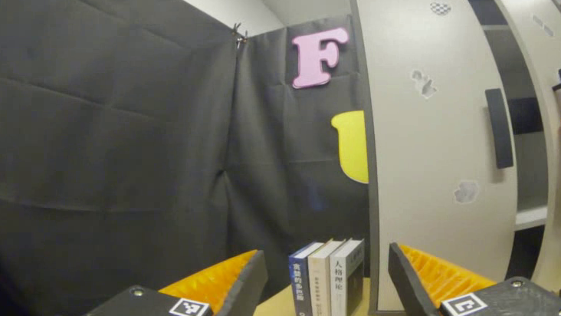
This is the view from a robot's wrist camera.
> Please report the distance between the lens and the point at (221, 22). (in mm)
About 1224 mm.
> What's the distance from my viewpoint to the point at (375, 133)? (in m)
About 0.418 m.
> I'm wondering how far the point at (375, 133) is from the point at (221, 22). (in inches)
About 50.8 in.
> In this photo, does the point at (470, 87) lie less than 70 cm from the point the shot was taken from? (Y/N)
Y.
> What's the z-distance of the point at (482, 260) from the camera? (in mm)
About 289 mm.
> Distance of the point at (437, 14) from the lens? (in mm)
About 345 mm.
